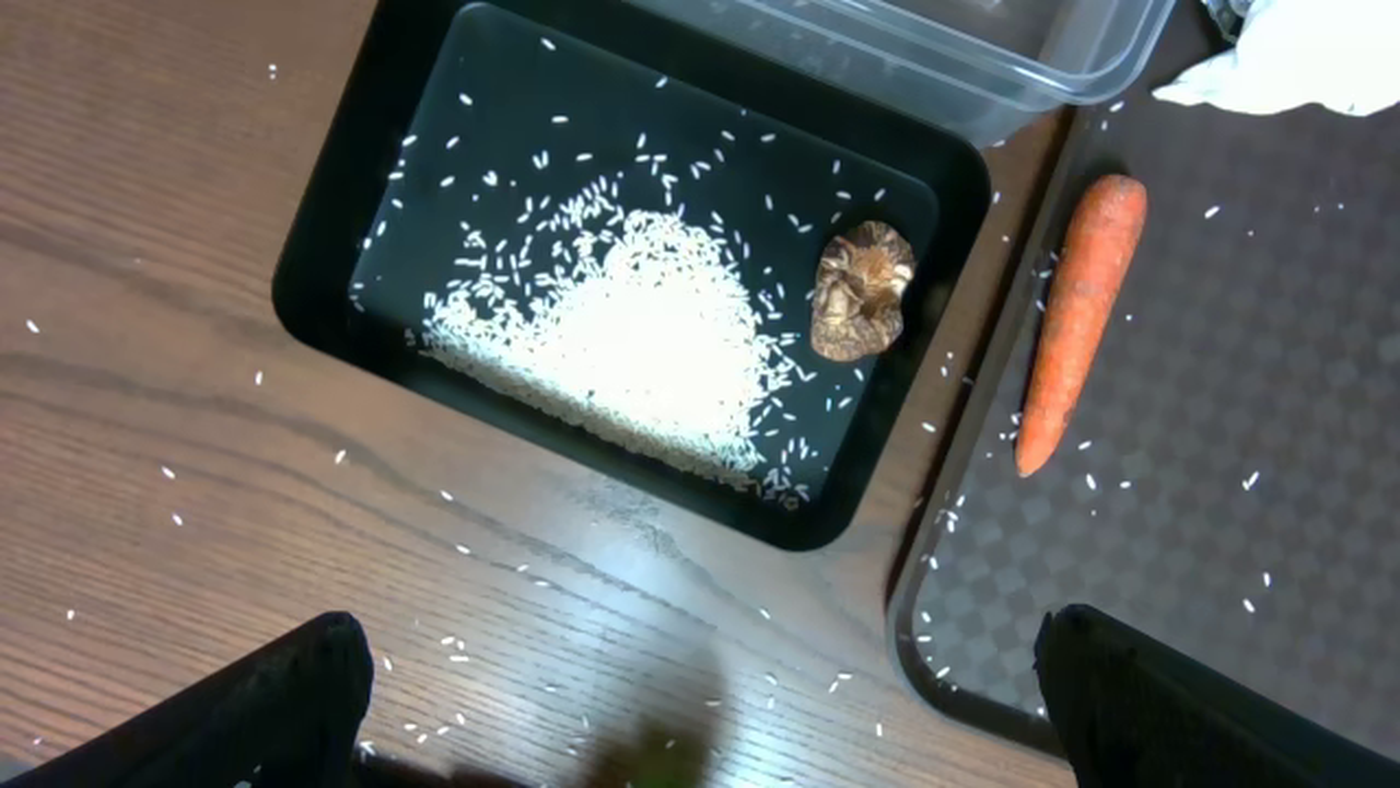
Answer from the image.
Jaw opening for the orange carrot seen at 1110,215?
Maybe 0.024 m.
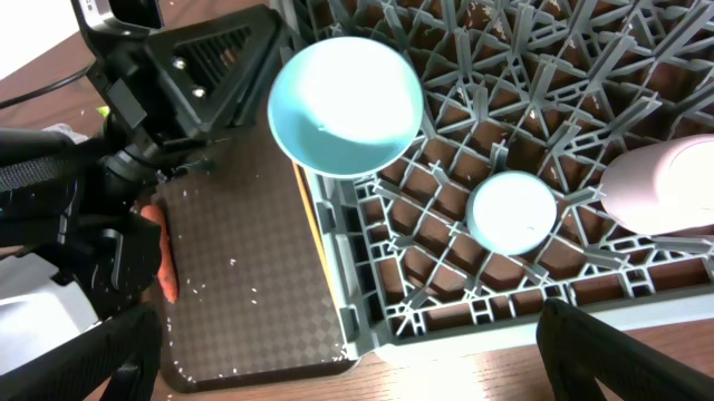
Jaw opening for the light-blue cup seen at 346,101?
Maybe 0.118 m.
